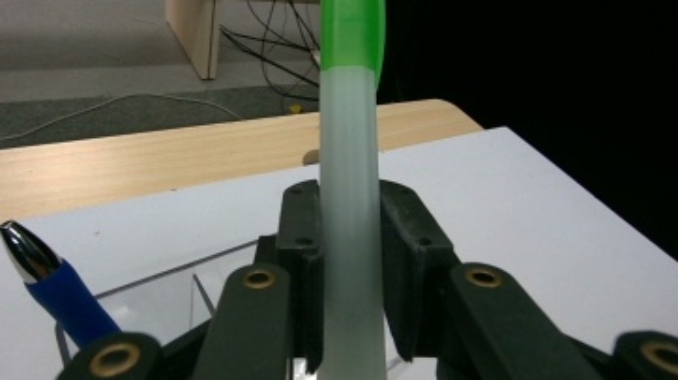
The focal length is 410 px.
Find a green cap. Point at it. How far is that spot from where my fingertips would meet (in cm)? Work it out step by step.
Where the fingertips would meet: pixel (347, 212), depth ≈ 11.4 cm
Green cap: pixel (351, 17), depth ≈ 9.8 cm
Forward = object depth - fingertip depth = 9.8 - 11.4 = -1.6 cm
Right of the fingertips ≈ 0.0 cm
Down from the fingertips ≈ -4.8 cm
Straight-line distance = √(forward² + right² + down²) = √((-1.6)² + 0.0² + (-4.8)²) = 5.1 cm
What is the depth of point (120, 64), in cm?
161.8
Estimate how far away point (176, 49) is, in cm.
180.1
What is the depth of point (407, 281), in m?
0.076
